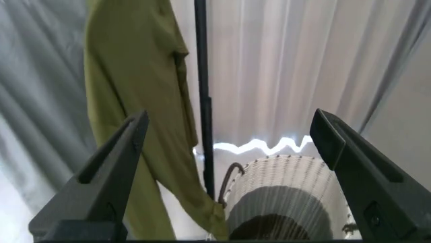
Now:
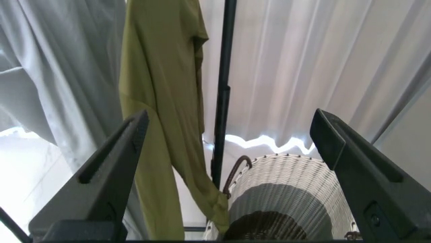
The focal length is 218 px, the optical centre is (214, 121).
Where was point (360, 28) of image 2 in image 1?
[331, 26]
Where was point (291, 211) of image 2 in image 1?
[289, 212]
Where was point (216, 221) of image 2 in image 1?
[215, 232]
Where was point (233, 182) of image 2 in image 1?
[227, 191]
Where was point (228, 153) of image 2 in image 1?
[221, 162]
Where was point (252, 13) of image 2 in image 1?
[227, 22]
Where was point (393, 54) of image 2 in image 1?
[365, 47]
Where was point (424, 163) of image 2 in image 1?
[409, 146]
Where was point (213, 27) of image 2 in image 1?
[190, 41]
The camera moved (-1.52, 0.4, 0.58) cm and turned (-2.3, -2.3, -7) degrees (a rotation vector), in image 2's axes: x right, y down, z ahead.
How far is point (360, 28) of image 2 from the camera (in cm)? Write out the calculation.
Same point in image 1: (331, 26)
Lens distortion: small
With the camera's turn undone = (331, 26) rotated by (2.3, 2.3, 7) degrees = (357, 29)
Shift in x = 357 − 360 = -3 px, too small to triangulate
Depth ≈ 106.7 cm
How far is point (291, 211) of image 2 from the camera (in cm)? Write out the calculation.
Same point in image 1: (289, 212)
Lens distortion: small
With the camera's turn undone = (289, 212) rotated by (2.3, 2.3, 7) degrees = (286, 212)
Shift in x = 286 − 291 = -5 px, too small to triangulate
Depth ≈ 88.1 cm
